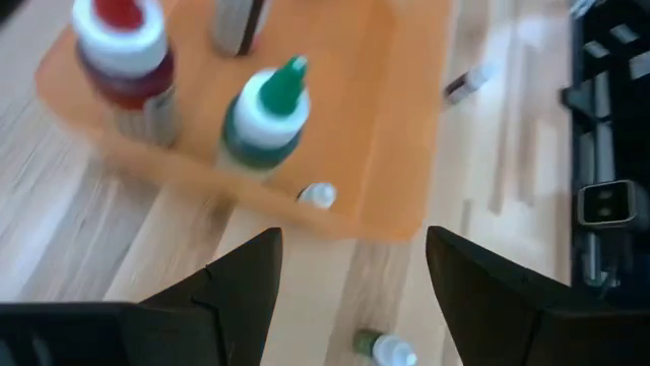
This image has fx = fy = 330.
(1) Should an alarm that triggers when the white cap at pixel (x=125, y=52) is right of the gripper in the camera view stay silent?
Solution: Yes
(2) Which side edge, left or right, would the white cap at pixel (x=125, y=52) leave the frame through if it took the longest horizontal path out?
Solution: Right
